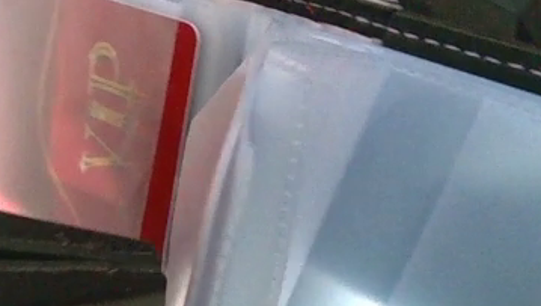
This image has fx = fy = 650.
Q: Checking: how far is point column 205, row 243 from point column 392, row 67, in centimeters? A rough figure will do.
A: roughly 5 centimeters
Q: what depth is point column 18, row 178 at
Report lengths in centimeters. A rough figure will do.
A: Somewhere near 15 centimeters.
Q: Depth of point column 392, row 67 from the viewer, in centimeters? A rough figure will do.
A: Approximately 11 centimeters.
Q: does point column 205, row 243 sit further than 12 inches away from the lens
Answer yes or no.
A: No.
